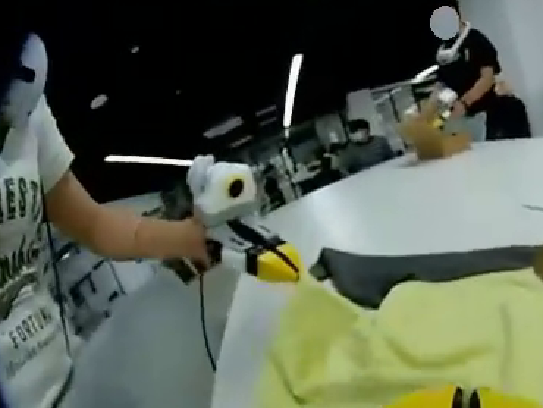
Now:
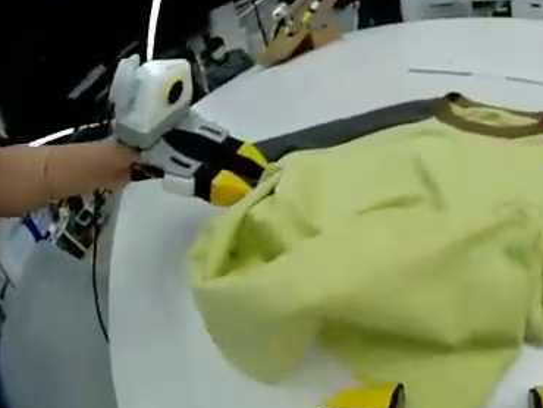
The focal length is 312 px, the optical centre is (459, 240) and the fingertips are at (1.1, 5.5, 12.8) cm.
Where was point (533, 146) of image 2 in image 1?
out of view
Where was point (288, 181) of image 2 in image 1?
[390, 311]
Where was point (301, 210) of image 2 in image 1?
[393, 344]
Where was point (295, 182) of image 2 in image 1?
[397, 314]
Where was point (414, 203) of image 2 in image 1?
[487, 353]
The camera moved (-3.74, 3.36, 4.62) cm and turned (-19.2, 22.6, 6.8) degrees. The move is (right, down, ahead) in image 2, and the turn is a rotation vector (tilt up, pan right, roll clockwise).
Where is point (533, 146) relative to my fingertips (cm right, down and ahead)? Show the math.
In image 1: out of view, so can't triangulate
Depth by eye ≈ 23.7 cm
Right of the camera ≈ 5.9 cm
Down from the camera ≈ -7.6 cm
From the fingertips = (right, down, depth) − fingertips = (5.9, -7.6, 23.7) − (1.1, 5.5, 12.8) = (4.8, -13.1, 10.9) cm
Between the fingers? no
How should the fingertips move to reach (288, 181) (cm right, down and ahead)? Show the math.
In image 1: (390, 311)
Lens distortion: too large to triangulate
Depth by eye ≈ 22.3 cm
Right of the camera ≈ -14.0 cm
Down from the camera ≈ -4.8 cm
From the fingertips = (right, down, depth) − fingertips = (-14.0, -4.8, 22.3) − (1.1, 5.5, 12.8) = (-15.1, -10.3, 9.5) cm
Between the fingers? no
